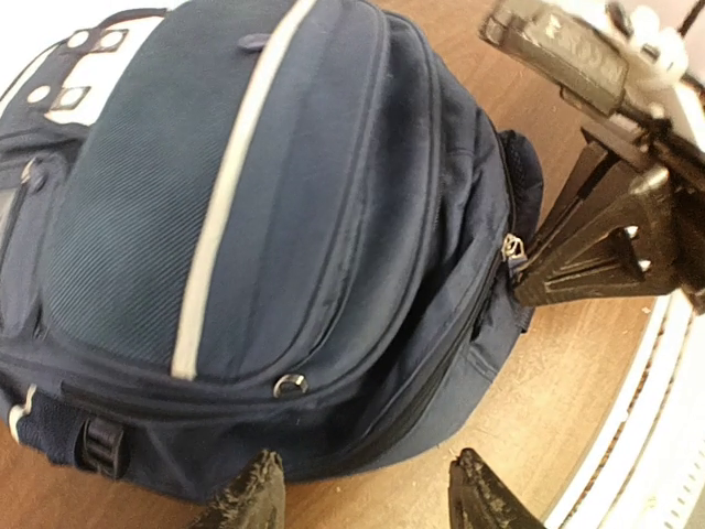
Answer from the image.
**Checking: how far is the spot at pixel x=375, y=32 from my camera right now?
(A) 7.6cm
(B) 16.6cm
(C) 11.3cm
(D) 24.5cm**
(B)

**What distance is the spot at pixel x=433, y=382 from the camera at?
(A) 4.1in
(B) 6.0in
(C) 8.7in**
(B)

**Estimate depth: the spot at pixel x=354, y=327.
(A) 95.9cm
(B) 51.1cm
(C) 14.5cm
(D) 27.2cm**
(C)

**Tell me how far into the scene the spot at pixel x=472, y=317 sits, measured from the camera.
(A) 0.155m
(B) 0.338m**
(A)

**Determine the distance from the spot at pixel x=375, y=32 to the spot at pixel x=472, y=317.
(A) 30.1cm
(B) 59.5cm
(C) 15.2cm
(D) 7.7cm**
(C)

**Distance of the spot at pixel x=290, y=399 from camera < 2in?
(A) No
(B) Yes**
(A)

